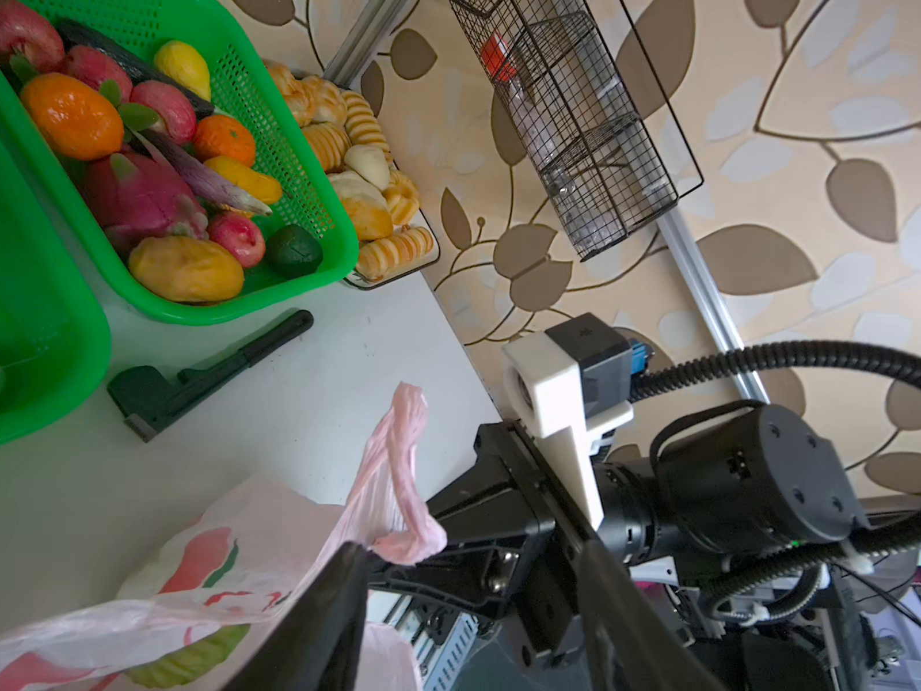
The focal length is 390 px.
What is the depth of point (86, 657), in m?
0.17
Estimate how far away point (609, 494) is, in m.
0.21
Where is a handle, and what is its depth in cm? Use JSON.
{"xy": [293, 327], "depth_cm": 49.7}
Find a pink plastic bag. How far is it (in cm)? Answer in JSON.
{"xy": [105, 637], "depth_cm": 17.0}
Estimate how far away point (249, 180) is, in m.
0.46
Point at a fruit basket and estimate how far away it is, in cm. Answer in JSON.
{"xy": [139, 22], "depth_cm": 44.9}
